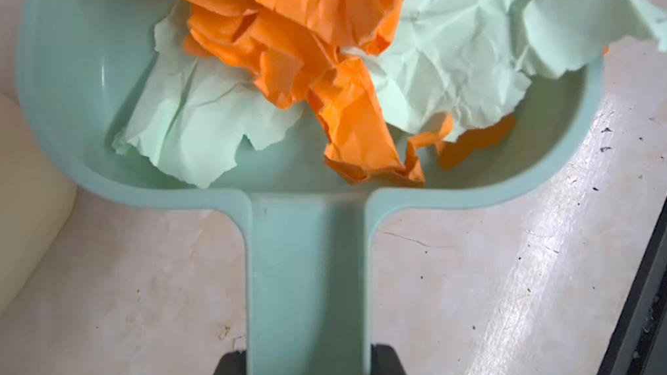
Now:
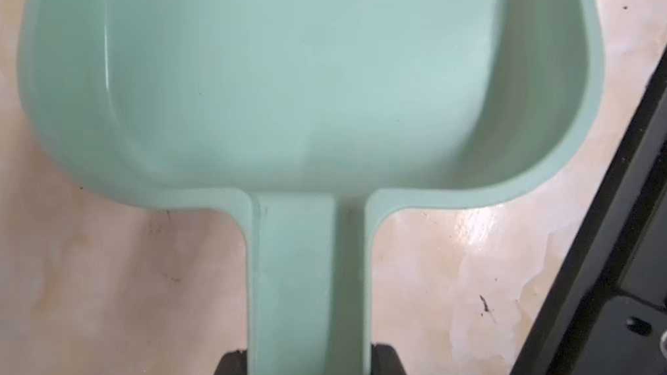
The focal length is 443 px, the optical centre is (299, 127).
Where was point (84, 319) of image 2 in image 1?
out of view
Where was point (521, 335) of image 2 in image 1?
out of view
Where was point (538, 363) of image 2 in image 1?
out of view
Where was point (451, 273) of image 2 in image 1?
out of view
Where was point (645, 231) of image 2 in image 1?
out of view
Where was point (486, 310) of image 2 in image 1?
out of view
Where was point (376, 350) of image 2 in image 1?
on the gripper
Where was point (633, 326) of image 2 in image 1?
out of view
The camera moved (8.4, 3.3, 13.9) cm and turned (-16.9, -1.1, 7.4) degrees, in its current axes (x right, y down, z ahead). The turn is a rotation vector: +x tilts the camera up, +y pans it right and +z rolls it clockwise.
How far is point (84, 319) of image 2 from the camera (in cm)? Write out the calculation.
Same point in image 1: out of view, so can't triangulate
Depth by eye ≈ 23.1 cm
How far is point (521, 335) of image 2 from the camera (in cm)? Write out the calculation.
Same point in image 1: out of view, so can't triangulate
Depth by eye ≈ 21.1 cm
